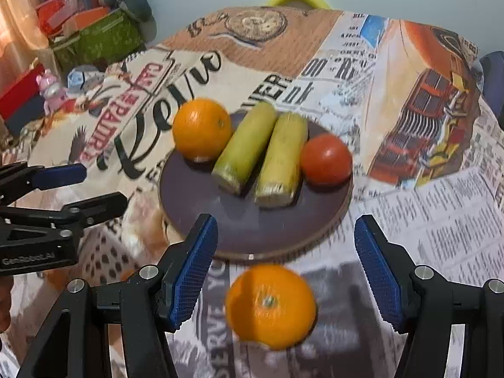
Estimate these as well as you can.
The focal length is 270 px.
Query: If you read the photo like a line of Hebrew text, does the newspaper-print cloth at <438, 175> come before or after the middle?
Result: before
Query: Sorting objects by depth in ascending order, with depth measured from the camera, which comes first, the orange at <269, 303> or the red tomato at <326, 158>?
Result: the orange
